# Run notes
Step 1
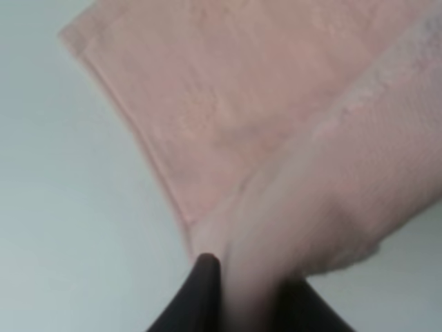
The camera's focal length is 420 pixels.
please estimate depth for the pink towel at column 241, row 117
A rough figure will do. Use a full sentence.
The range from the camera to the pink towel at column 241, row 117 is 21 cm.
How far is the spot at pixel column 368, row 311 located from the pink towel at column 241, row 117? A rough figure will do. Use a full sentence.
distance from the spot at pixel column 368, row 311 to the pink towel at column 241, row 117 is roughly 11 cm
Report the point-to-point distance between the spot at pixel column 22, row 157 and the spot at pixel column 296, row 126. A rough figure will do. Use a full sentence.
The Euclidean distance from the spot at pixel column 22, row 157 to the spot at pixel column 296, row 126 measures 14 cm.
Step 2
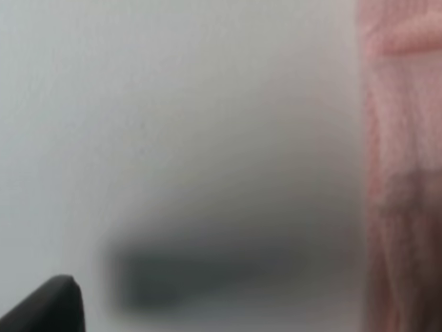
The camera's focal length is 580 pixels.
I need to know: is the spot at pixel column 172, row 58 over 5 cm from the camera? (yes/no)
yes
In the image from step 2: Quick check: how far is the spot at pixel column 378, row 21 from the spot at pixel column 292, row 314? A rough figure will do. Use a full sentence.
A straight line from the spot at pixel column 378, row 21 to the spot at pixel column 292, row 314 would be 6 cm long.
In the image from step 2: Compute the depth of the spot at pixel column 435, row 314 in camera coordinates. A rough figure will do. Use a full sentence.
The spot at pixel column 435, row 314 sits 11 cm from the camera.
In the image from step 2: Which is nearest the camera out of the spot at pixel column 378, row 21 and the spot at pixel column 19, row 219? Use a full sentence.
Between the spot at pixel column 378, row 21 and the spot at pixel column 19, row 219, the one that comes first in depth is the spot at pixel column 378, row 21.
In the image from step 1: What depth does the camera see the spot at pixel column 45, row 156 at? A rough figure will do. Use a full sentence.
The camera depth at the spot at pixel column 45, row 156 is 22 cm.
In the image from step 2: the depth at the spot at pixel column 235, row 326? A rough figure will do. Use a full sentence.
From where the picture was taken, the spot at pixel column 235, row 326 is about 13 cm away.
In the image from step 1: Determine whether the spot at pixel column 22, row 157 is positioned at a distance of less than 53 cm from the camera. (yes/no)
yes
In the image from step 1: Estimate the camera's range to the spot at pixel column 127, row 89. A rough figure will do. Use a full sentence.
The camera depth at the spot at pixel column 127, row 89 is 21 cm.
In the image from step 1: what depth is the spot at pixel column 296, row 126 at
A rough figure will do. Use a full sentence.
Seen from the camera, the spot at pixel column 296, row 126 lies at a depth of 21 cm.
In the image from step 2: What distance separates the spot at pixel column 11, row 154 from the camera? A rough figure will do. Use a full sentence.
The distance between the lens and the spot at pixel column 11, row 154 is 12 cm.
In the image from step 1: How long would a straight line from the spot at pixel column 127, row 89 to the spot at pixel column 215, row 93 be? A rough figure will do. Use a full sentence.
Going straight from the spot at pixel column 127, row 89 to the spot at pixel column 215, row 93 covers 5 cm.
